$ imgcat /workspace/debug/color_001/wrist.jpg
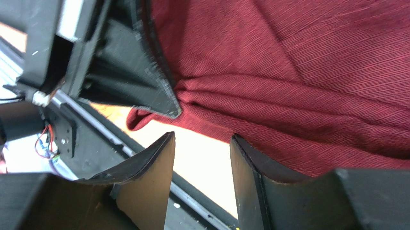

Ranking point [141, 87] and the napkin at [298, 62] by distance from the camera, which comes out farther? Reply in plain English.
Point [141, 87], by depth.
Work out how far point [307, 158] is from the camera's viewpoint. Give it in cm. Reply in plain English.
Maybe 11.6 cm.
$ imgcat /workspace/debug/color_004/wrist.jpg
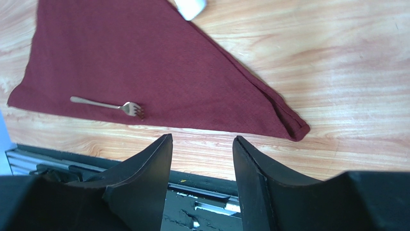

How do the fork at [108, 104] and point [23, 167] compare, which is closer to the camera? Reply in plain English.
The fork at [108, 104] is closer to the camera.
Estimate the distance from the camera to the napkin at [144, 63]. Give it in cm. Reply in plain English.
Roughly 31.4 cm from the viewpoint.
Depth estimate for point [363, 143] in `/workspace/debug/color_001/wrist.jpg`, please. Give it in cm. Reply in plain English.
I'd say 11.1 cm.
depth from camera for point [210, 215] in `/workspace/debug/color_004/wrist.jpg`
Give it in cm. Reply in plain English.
Its depth is about 32.7 cm.
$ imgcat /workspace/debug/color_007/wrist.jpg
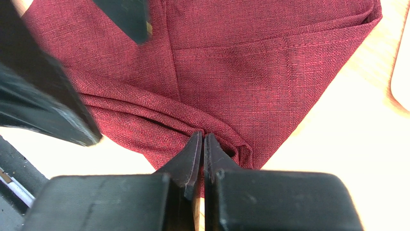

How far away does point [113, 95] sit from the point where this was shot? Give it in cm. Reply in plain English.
It's 14.9 cm away.
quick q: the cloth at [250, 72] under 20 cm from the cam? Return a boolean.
True
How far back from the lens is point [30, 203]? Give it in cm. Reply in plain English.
It's 19.6 cm away.
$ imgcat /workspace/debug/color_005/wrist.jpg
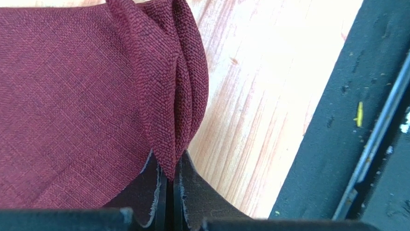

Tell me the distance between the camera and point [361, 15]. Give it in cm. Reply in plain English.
Point [361, 15] sits about 16.7 cm away.
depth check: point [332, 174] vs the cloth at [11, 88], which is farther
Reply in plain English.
The more distant is point [332, 174].
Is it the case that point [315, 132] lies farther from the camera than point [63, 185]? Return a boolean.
True
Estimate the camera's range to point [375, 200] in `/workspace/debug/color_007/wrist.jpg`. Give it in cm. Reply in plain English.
15.1 cm, roughly.
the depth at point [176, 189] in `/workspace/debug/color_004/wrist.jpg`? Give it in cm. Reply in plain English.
That's 35.9 cm.
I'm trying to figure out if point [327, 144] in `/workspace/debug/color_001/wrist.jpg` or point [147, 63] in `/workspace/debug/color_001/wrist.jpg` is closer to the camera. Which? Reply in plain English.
That would be point [327, 144] in `/workspace/debug/color_001/wrist.jpg`.
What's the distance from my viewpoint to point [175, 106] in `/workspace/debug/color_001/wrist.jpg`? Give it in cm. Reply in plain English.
I'd estimate 17.1 cm.
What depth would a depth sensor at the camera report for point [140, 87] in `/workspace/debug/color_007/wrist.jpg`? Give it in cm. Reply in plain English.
That's 16.7 cm.
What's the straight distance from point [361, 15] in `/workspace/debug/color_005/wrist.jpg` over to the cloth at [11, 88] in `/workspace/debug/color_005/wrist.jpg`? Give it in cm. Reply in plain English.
Around 18.7 cm, point to point.
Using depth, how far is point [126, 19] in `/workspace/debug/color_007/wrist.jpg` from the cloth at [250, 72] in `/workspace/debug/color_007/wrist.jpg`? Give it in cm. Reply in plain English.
About 9.9 cm, straight-line.
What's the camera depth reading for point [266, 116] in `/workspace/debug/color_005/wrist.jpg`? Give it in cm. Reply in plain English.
It's 15.4 cm away.
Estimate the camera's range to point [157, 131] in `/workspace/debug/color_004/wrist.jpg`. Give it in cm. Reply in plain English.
33.9 cm, roughly.
